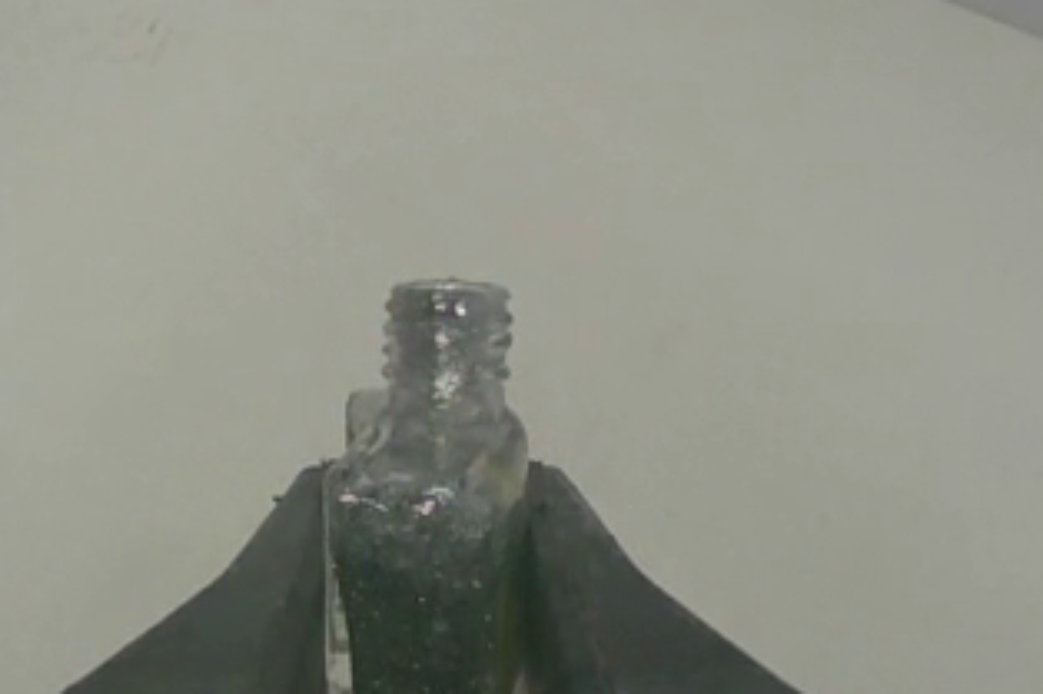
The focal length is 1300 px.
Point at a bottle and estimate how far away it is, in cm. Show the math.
Location: (423, 496)
Opposite edges: (330, 534), (523, 534)
Size in pixels = 523 − 330 = 193 px
Actual size ≈ 1.8 cm
Distance from the camera = focal length × actual size ÷ size in pixels = 1300 × 1.8 ÷ 193 = 12.1 cm
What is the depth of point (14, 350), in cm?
61.2
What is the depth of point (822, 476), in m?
0.566
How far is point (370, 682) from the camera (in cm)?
12.1
